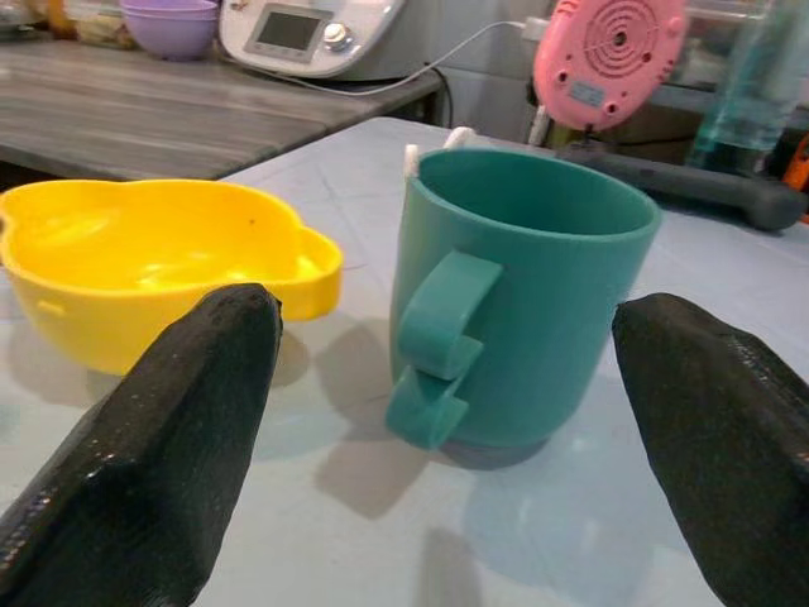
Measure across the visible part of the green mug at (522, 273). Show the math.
Actual span ≈ 11.6 cm
Opposite edges: (497, 448), (540, 157)
Apparent span = √((540 - 497)² + (448 - 157)²) = 294 px
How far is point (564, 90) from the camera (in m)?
0.523
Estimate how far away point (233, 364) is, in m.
0.077
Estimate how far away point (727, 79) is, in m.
0.521
